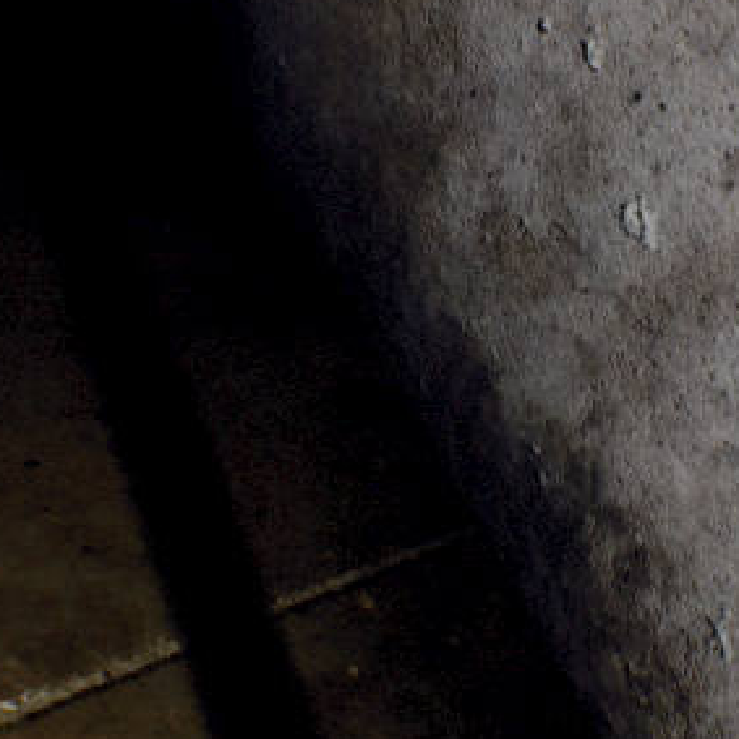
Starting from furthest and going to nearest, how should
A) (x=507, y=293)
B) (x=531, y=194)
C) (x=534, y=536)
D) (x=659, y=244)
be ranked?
1. (x=534, y=536)
2. (x=507, y=293)
3. (x=531, y=194)
4. (x=659, y=244)

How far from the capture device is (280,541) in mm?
1341

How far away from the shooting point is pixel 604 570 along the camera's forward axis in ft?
3.84

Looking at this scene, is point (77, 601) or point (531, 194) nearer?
point (531, 194)

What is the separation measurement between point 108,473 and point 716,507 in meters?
0.88

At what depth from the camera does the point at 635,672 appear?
116cm

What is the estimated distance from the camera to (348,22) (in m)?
1.36

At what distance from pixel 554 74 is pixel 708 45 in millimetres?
234

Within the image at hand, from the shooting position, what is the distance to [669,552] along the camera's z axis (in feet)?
3.42

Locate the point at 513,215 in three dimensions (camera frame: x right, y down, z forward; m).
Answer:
(0.20, -0.22, 1.14)

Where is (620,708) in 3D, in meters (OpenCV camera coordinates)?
(0.36, 0.47, 1.21)

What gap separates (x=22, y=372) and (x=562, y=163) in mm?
915

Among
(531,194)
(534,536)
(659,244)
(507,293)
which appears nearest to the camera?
(659,244)

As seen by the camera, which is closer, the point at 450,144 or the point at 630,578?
the point at 630,578

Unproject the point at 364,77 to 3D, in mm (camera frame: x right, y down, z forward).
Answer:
(-4, -495, 1367)

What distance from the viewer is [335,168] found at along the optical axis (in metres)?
1.54

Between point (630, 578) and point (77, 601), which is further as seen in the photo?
point (77, 601)

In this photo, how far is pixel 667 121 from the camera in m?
0.87

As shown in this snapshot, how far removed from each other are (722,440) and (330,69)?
94cm

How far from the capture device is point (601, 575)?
118cm

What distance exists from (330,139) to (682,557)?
94cm

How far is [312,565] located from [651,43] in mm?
894

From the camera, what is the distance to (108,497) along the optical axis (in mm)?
1319
